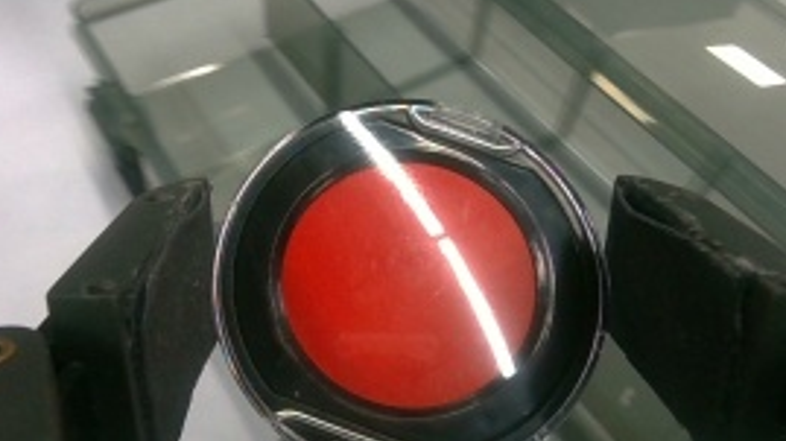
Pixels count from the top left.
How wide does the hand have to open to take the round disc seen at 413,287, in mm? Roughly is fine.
Side to side, the width of the round disc seen at 413,287 is about 33 millimetres.
